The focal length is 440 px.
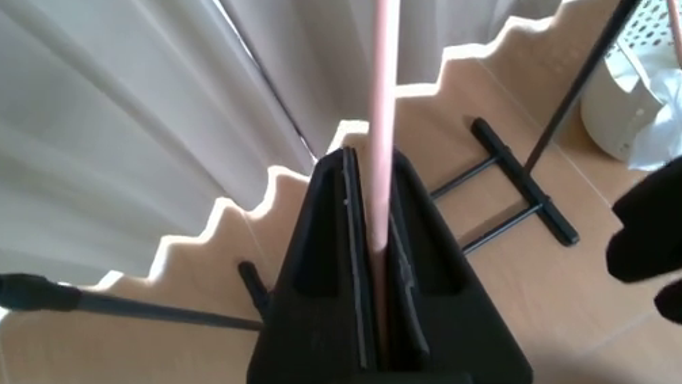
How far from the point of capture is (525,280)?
3.503 feet

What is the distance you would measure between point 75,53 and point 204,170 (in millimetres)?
438

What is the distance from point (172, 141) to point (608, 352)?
104.9cm

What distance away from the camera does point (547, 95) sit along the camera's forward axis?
46.99 inches

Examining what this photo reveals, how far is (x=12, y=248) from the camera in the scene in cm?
89.4

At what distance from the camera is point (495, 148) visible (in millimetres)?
1151

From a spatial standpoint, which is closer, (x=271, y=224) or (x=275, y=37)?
(x=275, y=37)

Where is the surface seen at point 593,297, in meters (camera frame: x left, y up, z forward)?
(-0.582, -0.244, 1.028)

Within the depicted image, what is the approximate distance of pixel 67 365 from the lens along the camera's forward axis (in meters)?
1.217

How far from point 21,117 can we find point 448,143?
37.74 inches

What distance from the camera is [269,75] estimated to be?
0.869m

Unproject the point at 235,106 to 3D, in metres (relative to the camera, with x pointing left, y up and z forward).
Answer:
(0.219, 0.177, 0.902)

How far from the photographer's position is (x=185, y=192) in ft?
3.477

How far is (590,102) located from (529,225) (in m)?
0.335

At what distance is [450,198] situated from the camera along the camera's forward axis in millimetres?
1158

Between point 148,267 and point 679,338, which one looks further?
point 148,267

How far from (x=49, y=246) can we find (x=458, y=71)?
112.9 centimetres

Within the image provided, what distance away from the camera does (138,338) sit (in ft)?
3.947

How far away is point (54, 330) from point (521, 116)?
57.40 inches

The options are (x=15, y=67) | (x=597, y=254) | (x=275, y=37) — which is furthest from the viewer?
(x=597, y=254)

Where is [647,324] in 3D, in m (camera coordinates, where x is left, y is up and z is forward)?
(-0.681, -0.295, 0.992)

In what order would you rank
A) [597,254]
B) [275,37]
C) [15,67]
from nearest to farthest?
[15,67]
[275,37]
[597,254]

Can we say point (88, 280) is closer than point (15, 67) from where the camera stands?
No
